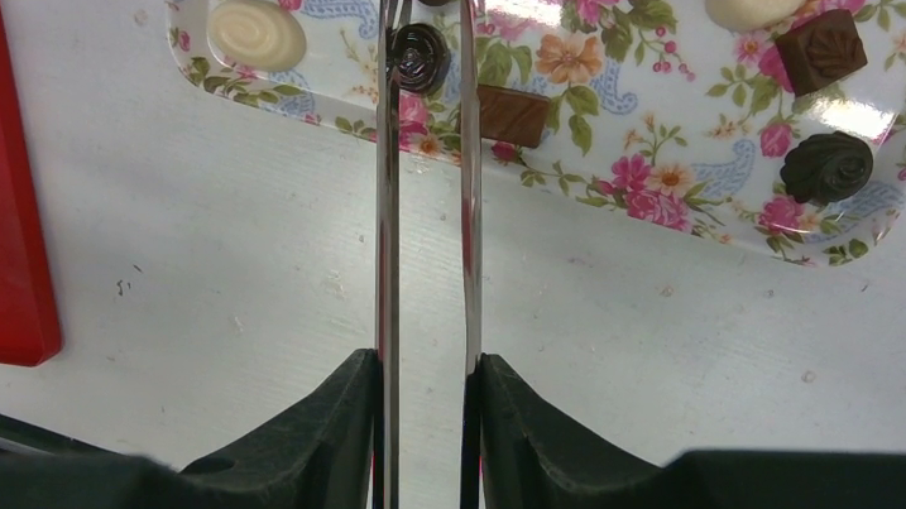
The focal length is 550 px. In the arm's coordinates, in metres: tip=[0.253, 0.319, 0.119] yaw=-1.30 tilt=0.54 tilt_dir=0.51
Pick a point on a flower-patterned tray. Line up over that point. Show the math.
Flower-patterned tray: pixel (680, 120)
Going straight down, the gripper lands at: (462, 253)
Offset right in the image: about 0.086 m
Offset up in the image: about 0.060 m
Image right, in the arm's axes = (cos(yaw), sin(yaw)) = (cos(-1.30), sin(-1.30)) = (0.267, -0.964)
Image up, in the arm's axes = (-sin(yaw), cos(yaw)) = (0.964, 0.267)
Move = offset right * image right + offset up * image up = 0.086 * (0.267, -0.964) + 0.060 * (0.964, 0.267) = (0.081, -0.067) m
New position = tip + move = (0.253, 0.319) + (0.081, -0.067) = (0.334, 0.252) m
Distance to move = sqrt(0.081^2 + (-0.067)^2) = 0.105 m
Lined up to begin with (within 0.02 m)? 0.105 >= 0.02, so no
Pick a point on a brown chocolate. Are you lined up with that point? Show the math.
Brown chocolate: pixel (821, 48)
Going straight down, the gripper lands at: (462, 253)
Offset right in the image: about 0.125 m
Offset up in the image: about 0.086 m
Image right, in the arm's axes = (cos(yaw), sin(yaw)) = (cos(-1.30), sin(-1.30)) = (0.267, -0.964)
Image up, in the arm's axes = (-sin(yaw), cos(yaw)) = (0.964, 0.267)
Move = offset right * image right + offset up * image up = 0.125 * (0.267, -0.964) + 0.086 * (0.964, 0.267) = (0.116, -0.098) m
New position = tip + move = (0.253, 0.319) + (0.116, -0.098) = (0.369, 0.221) m
Distance to move = sqrt(0.116^2 + (-0.098)^2) = 0.152 m
Lined up (within 0.02 m)? 0.152 >= 0.02, so no
